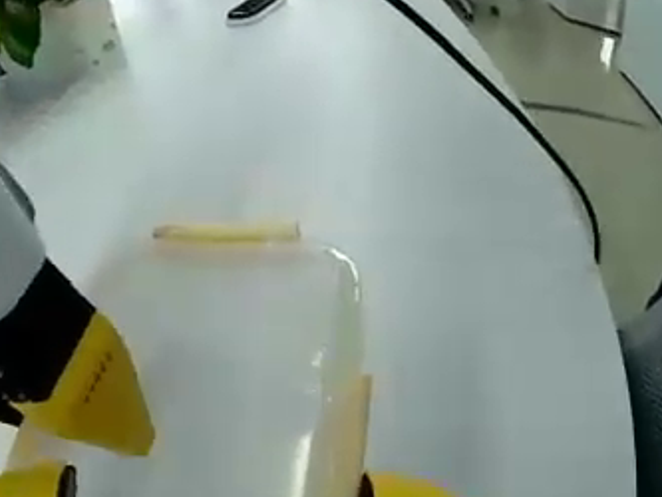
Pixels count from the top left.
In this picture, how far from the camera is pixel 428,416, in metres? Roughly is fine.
~0.19 m
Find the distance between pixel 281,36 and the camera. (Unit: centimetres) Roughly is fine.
~46 cm
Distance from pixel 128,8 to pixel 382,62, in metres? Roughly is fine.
~0.60 m
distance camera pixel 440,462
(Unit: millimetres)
~171 mm
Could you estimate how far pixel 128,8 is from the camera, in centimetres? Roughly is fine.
~68 cm
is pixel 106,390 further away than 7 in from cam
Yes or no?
no
